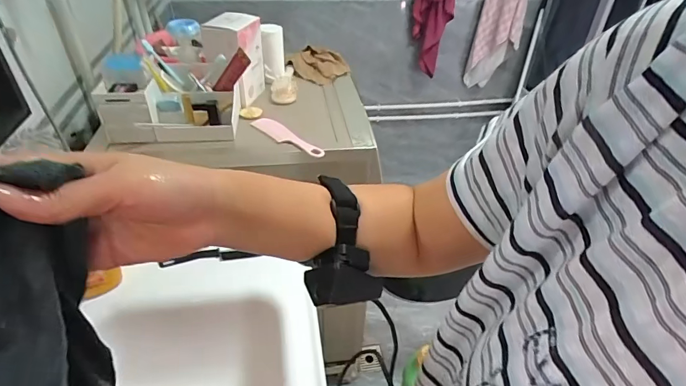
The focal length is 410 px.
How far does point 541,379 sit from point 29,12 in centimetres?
103.7

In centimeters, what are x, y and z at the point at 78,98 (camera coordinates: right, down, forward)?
(-62.1, -22.2, 95.7)

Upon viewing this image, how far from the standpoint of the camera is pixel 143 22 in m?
1.37

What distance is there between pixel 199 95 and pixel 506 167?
2.435ft

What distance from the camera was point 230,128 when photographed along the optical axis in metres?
0.83

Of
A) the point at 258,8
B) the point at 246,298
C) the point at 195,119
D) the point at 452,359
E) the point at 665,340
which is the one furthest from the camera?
the point at 258,8

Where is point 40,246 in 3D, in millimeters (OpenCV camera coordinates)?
(-160, 28, 215)

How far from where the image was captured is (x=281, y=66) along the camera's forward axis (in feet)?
3.58

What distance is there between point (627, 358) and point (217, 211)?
0.23 m

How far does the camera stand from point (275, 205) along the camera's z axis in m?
0.30

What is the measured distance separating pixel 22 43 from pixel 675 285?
1.06 meters

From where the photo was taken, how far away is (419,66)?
83.56 inches

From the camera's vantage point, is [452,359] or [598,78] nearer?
[598,78]

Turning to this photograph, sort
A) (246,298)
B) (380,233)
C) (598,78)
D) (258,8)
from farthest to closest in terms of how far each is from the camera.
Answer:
(258,8), (246,298), (380,233), (598,78)

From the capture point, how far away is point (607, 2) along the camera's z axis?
69.39 inches

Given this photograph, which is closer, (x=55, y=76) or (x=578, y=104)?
(x=578, y=104)

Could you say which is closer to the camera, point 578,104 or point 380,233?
point 578,104

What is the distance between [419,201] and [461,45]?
201.0 centimetres

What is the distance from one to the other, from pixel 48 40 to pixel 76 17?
0.265 feet

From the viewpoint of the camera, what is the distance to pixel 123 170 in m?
0.24

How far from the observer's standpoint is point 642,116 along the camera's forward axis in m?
0.19

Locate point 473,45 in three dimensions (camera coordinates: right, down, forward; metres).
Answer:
(0.695, -0.790, 2.172)

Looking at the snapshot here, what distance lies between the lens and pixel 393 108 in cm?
228.8
